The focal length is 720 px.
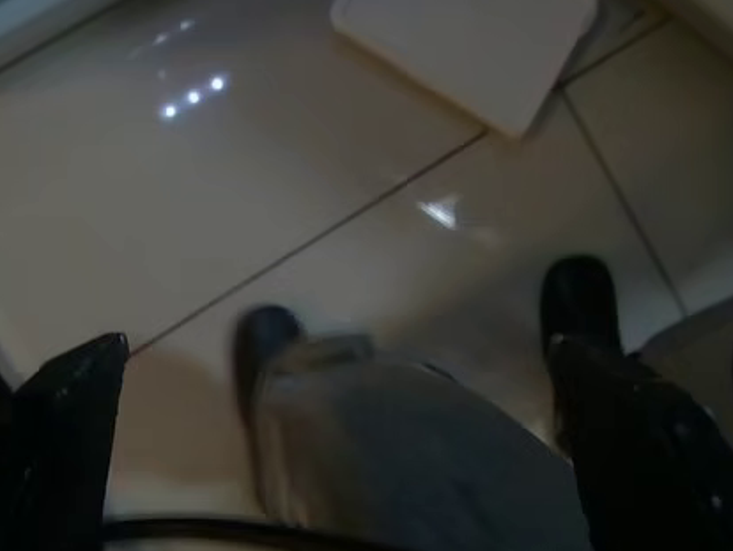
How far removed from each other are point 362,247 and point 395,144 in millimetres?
100

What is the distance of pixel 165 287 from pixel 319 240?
14.8 centimetres

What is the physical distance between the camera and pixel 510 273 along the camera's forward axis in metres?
0.686

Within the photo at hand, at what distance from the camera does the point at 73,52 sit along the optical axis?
601 millimetres

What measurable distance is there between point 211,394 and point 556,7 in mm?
485

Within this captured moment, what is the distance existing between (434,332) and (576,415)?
57.0cm

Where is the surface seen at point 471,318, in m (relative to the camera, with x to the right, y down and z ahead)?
(0.097, 0.039, 0.678)

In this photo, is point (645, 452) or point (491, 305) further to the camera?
point (491, 305)

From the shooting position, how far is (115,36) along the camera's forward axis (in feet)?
1.995

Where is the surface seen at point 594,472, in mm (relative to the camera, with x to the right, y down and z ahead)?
(31, 27, 99)

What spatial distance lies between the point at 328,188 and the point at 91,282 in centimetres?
23.1

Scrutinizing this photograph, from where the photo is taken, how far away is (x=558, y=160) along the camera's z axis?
697 mm

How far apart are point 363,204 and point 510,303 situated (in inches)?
6.62

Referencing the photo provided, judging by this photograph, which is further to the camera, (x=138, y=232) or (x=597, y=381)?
(x=138, y=232)

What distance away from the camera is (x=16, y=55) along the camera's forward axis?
53.9 centimetres

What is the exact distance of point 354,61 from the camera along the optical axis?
64.9 cm

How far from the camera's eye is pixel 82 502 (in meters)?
0.087

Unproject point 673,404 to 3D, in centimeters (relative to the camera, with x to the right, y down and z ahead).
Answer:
(3.6, 1.5, 8.7)

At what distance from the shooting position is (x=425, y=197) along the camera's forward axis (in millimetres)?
673

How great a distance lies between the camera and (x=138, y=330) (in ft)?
2.052

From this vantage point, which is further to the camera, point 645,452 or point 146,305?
point 146,305
